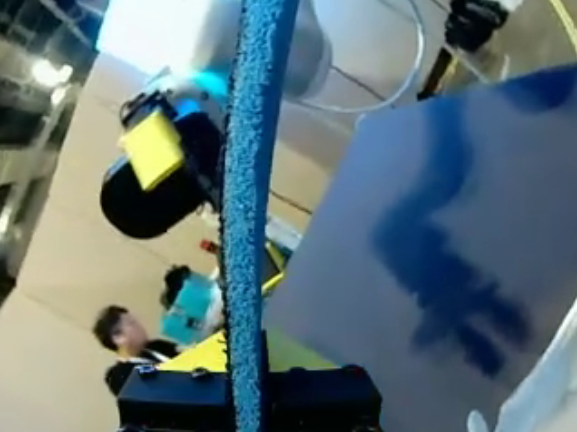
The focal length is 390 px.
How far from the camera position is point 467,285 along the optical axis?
16.65 inches

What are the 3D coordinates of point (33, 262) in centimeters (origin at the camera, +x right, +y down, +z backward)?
(-177.0, 36.4, -225.6)

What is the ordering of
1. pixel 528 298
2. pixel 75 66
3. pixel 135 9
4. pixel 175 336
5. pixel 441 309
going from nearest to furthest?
pixel 528 298 → pixel 441 309 → pixel 135 9 → pixel 175 336 → pixel 75 66

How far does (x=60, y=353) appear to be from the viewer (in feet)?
7.119

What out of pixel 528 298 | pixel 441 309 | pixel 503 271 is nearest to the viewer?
pixel 528 298

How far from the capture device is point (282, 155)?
218.9 centimetres

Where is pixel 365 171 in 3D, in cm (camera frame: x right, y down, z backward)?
(17.4, -9.8, -84.9)

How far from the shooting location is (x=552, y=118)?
1.263 feet

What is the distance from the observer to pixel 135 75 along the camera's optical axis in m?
1.914

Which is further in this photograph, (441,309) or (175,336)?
(175,336)

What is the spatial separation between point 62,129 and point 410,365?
5.916 m

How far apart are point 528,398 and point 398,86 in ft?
7.503

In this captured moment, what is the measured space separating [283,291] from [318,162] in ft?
4.543

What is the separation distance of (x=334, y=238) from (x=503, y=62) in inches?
62.76

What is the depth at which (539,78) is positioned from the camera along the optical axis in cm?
42.4

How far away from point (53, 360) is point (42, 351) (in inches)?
3.85

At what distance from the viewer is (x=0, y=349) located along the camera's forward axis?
1.899m

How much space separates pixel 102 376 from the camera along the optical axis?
2.245m

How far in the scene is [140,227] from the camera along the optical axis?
0.292m

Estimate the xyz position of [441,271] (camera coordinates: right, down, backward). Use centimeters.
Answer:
(20.4, 7.5, -47.9)

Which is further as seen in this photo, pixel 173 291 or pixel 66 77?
pixel 66 77

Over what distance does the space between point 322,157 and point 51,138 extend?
4.734 m

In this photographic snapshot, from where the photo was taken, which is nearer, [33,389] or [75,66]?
[33,389]
